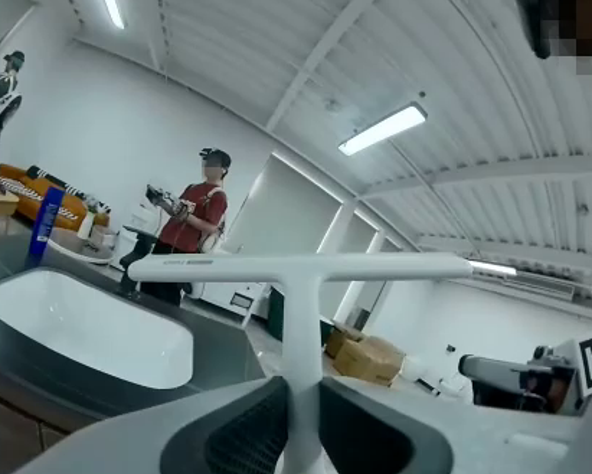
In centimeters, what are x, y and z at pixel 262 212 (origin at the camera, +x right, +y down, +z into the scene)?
(-54.5, -41.0, 360.1)

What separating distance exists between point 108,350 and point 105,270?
2717 millimetres

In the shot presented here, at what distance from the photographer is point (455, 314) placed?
4.243 m

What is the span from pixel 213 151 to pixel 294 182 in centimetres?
220.5

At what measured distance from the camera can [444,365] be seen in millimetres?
3807

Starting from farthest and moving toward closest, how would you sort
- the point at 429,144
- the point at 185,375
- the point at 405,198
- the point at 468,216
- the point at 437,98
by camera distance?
the point at 405,198 > the point at 468,216 > the point at 429,144 > the point at 437,98 > the point at 185,375

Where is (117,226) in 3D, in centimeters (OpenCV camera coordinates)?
(-260.7, -22.9, 271.9)

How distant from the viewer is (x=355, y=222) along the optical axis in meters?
4.363

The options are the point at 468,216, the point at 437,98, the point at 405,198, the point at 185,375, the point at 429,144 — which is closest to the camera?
the point at 185,375

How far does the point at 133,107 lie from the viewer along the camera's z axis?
2713 mm

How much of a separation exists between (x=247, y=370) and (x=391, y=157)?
122.16 inches

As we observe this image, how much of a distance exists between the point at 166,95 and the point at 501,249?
582.1 centimetres

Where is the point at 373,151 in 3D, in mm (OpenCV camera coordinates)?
(1070, -1210, 2917)

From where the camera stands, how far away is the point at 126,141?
2.723m

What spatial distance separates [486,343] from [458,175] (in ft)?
12.588

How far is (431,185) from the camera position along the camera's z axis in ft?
8.380

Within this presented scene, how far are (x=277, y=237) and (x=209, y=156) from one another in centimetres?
215.3

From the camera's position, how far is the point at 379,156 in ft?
9.613

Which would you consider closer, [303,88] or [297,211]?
[303,88]

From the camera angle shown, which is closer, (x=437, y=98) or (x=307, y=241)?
(x=437, y=98)

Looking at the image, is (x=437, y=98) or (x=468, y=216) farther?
(x=468, y=216)

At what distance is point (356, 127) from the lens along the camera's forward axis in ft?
8.639

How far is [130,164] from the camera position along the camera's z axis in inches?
109.03
